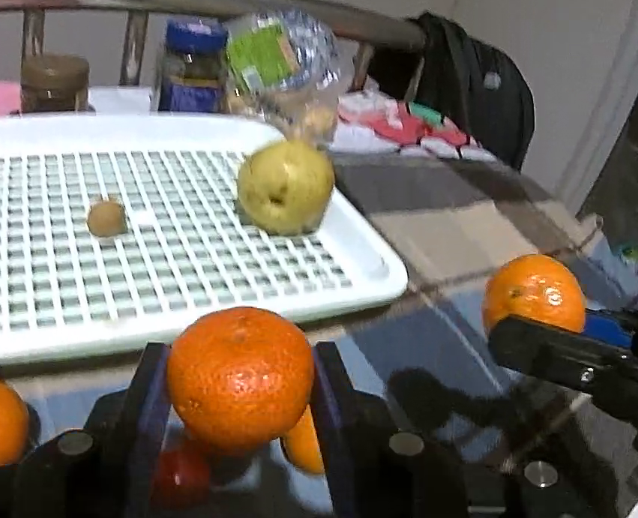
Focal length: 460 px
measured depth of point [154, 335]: 211 millimetres
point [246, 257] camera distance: 319 millimetres
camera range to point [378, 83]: 903 millimetres
